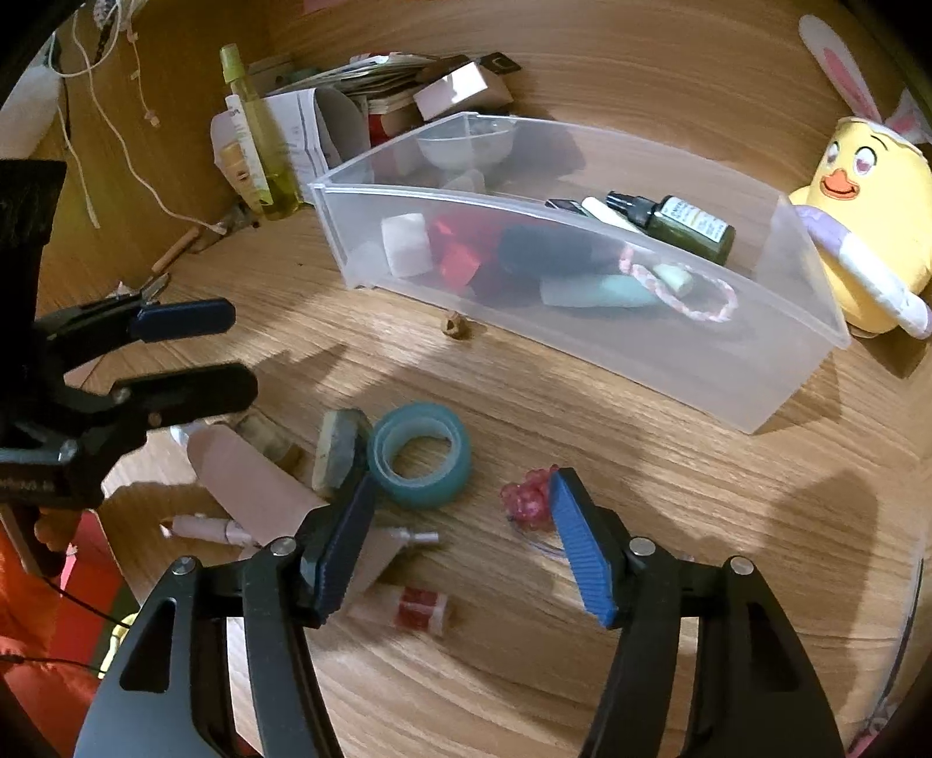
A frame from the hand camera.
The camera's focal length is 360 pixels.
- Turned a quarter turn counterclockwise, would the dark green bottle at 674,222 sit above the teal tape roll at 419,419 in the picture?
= yes
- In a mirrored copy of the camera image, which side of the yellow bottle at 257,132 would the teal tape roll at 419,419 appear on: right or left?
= left
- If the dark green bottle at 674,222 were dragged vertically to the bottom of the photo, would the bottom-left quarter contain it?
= no
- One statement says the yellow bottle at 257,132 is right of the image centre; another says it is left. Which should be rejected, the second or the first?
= the first
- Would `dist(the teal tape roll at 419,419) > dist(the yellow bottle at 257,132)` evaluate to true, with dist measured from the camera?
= no
